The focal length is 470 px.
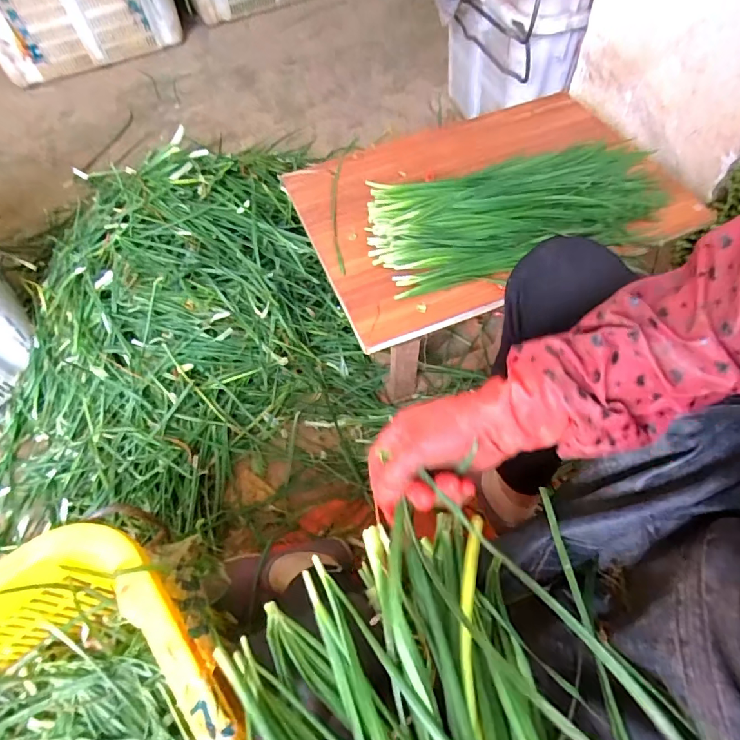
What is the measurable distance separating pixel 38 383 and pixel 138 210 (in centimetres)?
36.8

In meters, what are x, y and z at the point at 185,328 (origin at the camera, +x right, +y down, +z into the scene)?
(-0.316, -0.071, 0.811)

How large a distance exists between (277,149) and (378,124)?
29.2 centimetres

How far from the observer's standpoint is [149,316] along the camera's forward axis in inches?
31.52

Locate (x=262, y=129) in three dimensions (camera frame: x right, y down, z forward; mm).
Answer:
(-304, -679, 1336)

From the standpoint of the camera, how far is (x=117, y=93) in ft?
4.807

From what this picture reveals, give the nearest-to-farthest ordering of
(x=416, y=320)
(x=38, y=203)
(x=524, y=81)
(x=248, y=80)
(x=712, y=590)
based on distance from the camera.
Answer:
(x=712, y=590), (x=416, y=320), (x=524, y=81), (x=38, y=203), (x=248, y=80)

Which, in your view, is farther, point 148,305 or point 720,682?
point 148,305

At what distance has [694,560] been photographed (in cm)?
34.8

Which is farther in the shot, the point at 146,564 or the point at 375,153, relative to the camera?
the point at 375,153

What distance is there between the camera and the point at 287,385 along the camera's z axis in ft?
2.915

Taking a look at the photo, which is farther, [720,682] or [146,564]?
[146,564]

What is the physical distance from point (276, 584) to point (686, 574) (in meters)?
0.488

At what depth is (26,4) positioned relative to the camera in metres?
1.324

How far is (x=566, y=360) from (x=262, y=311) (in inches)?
23.30

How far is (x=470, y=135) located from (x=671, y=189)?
0.328 metres

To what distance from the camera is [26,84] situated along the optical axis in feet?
4.896

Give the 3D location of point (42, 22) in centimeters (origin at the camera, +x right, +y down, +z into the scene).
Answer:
(-94.8, -100.6, 137.4)

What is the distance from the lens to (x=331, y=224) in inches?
27.93

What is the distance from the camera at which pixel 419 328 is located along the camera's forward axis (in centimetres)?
60.6

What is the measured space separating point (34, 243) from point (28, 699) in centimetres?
104.2

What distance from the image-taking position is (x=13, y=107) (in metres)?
1.453

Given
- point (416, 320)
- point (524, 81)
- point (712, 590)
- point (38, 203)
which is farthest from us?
point (38, 203)
